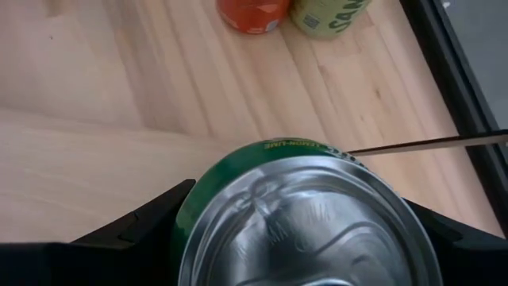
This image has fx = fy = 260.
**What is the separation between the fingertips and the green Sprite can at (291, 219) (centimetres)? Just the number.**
4.9

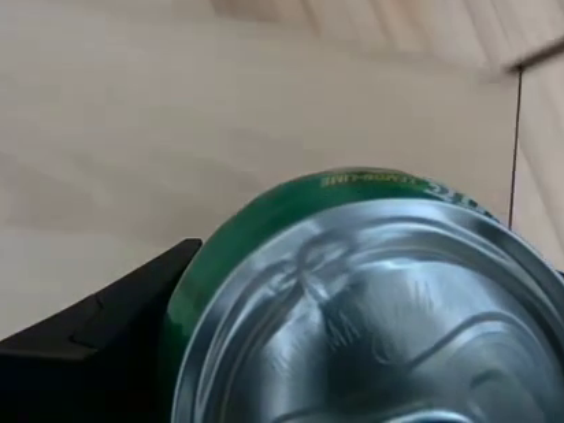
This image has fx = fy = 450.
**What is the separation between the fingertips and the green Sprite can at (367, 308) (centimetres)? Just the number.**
4.9

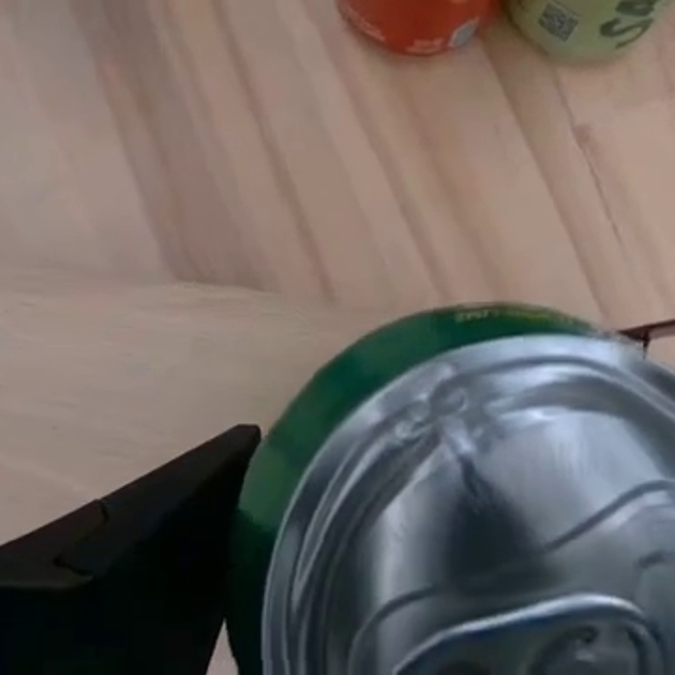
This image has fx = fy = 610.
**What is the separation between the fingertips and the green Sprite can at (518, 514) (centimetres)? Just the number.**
4.8

